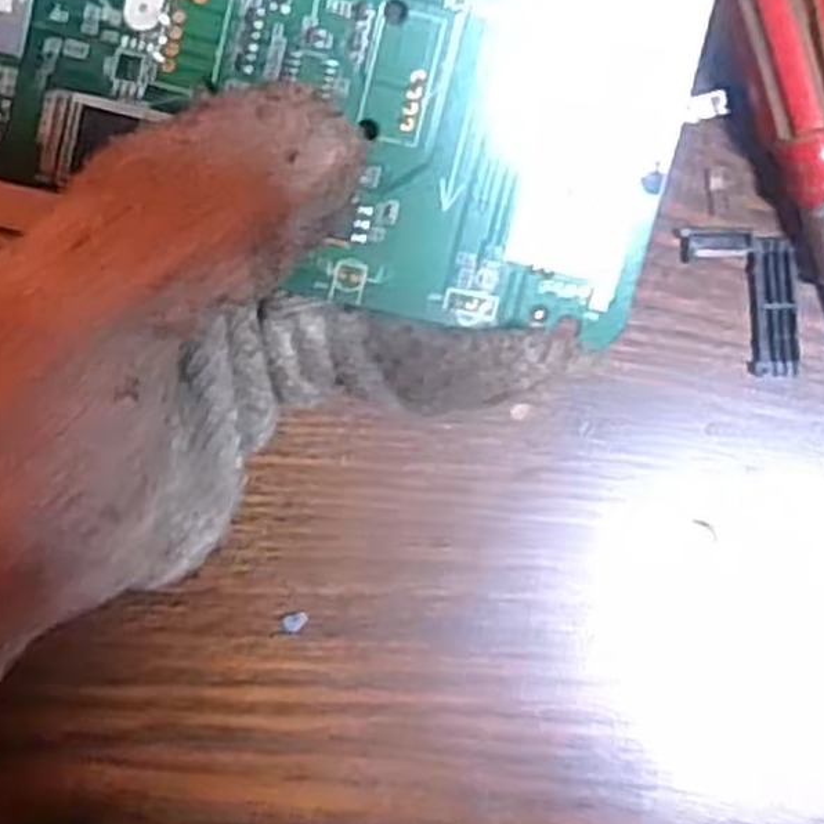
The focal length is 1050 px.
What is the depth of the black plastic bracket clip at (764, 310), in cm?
26.4
